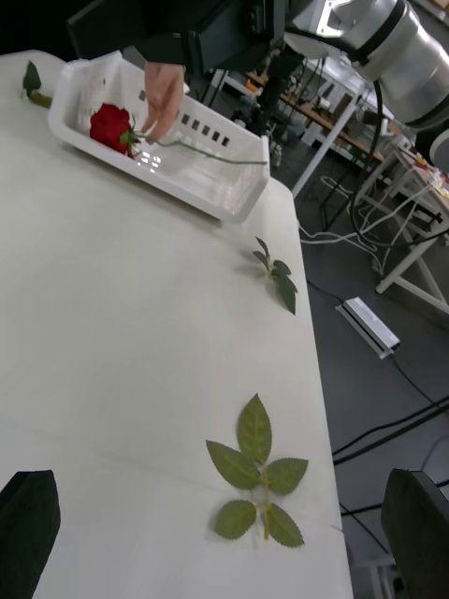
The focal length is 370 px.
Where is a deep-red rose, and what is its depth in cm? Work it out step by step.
Location: (108, 125)
Endpoints: (108, 146), (111, 105)
Apparent span = sqrt((111 - 108)^2 + (146 - 105)^2) = 41 px
Actual span ≈ 6.4 cm
Distance from the camera = focal length * actual span / apparent span = 370 * 6.4 / 41 = 57.8 cm
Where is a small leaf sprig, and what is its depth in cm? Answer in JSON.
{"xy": [250, 466], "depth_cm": 36.3}
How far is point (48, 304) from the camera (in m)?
0.388
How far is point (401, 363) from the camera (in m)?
2.223
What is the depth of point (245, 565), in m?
0.302
